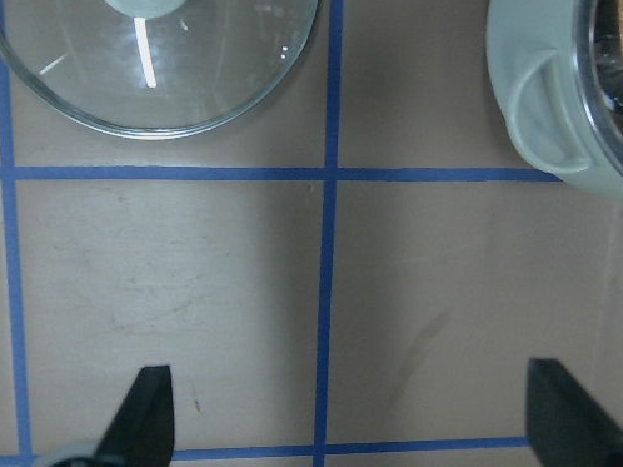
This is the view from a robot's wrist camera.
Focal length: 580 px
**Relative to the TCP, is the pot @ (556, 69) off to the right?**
Yes

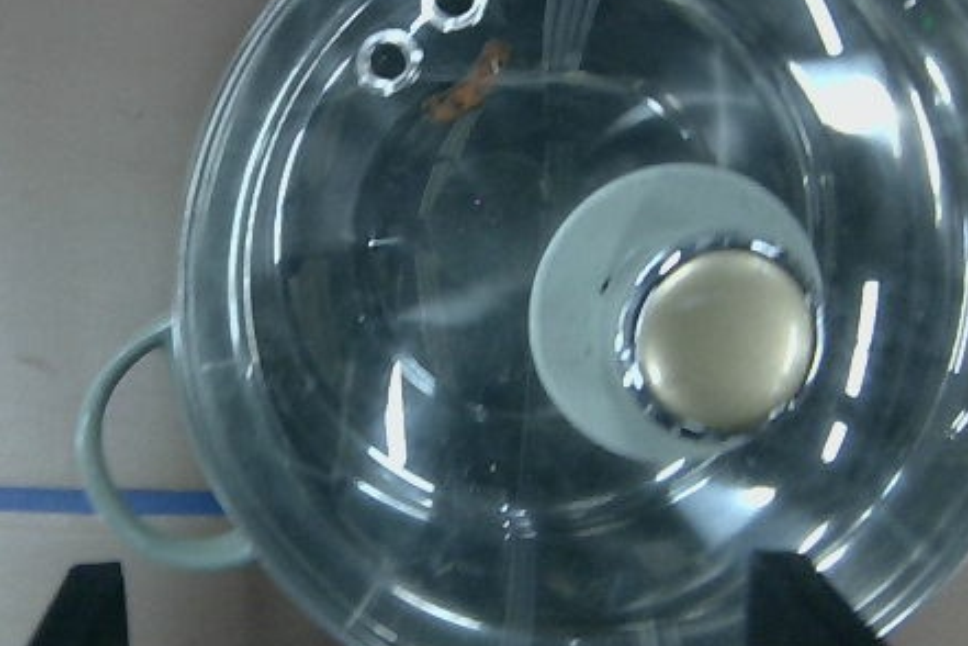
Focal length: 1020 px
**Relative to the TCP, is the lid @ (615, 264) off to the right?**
Yes

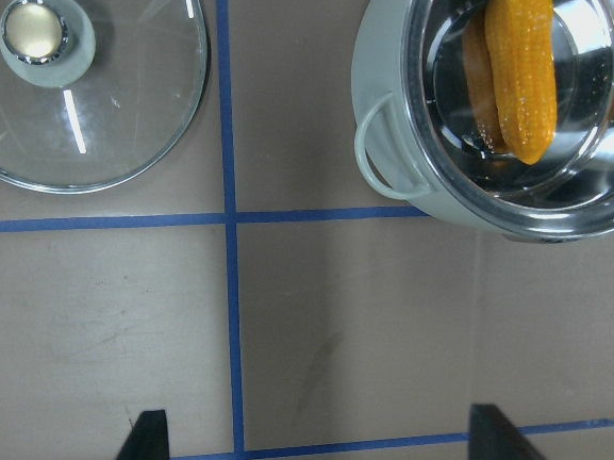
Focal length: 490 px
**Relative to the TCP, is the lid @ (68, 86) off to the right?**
No

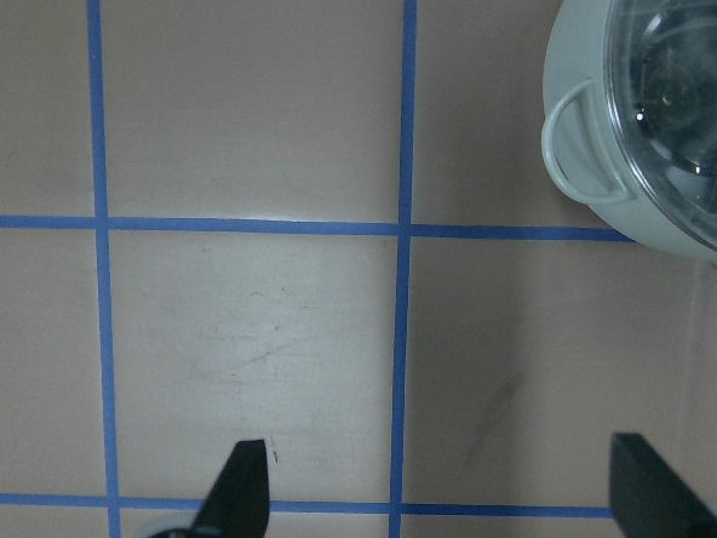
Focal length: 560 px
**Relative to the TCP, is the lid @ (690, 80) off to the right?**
Yes

